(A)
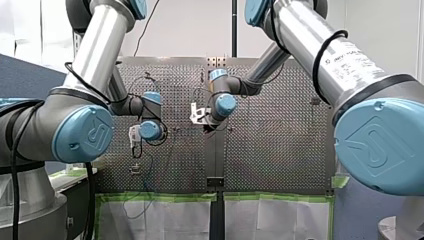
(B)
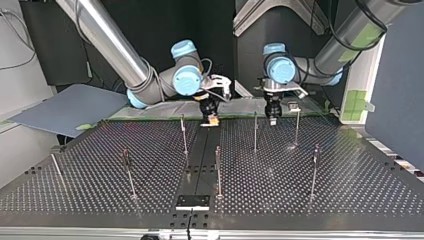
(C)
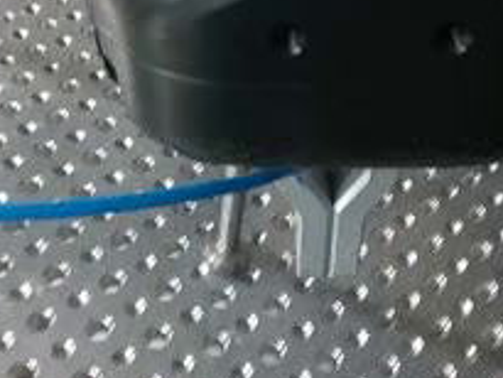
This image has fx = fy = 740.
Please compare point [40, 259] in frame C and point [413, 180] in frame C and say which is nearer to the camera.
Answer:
Point [40, 259] in frame C is closer.
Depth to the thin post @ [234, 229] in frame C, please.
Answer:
Its depth is about 261 mm.
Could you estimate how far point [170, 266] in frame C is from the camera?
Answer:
About 270 mm.
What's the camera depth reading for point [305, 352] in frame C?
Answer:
Maybe 252 mm.
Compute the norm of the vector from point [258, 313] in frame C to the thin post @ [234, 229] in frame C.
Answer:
About 31 mm, straight-line.
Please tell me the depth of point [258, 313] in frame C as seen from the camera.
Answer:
The depth is 261 mm.
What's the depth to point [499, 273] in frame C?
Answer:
281 mm, roughly.
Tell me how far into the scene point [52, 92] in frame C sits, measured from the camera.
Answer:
Depth: 329 mm.
